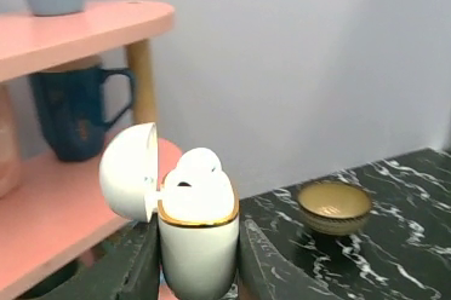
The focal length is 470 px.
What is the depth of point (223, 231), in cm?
12.4
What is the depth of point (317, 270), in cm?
65.7
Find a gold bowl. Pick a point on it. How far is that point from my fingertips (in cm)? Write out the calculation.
Where the fingertips would meet: pixel (196, 232), depth ~ 14.9 cm
Gold bowl: pixel (335, 206), depth ~ 73.6 cm
Ahead = object depth - fingertip depth = 73.6 - 14.9 = 58.7 cm
Right of the fingertips ~ 20.8 cm
Down from the fingertips ~ 3.5 cm
Distance = sqrt(ahead**2 + right**2 + down**2) = sqrt(58.7**2 + 20.8**2 + 3.5**2) = 62.4 cm
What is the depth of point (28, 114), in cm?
60.3
